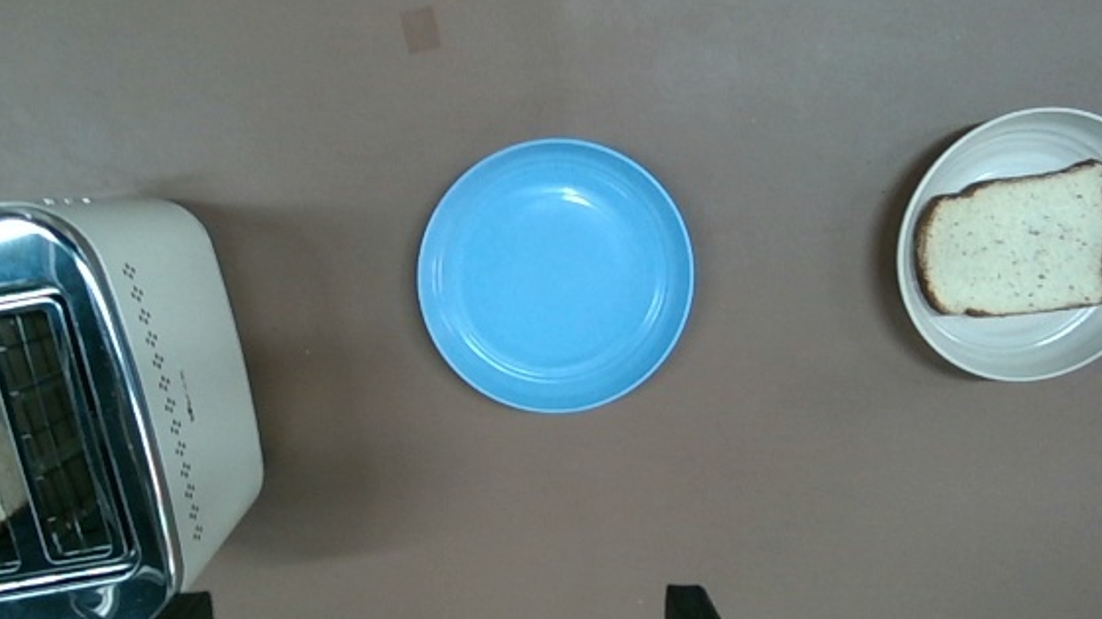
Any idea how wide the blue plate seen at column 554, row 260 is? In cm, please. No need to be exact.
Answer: It measures about 20 cm.
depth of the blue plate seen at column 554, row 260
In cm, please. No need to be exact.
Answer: 56 cm or so.
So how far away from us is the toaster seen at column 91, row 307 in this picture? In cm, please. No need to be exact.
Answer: The toaster seen at column 91, row 307 sits about 39 cm away.
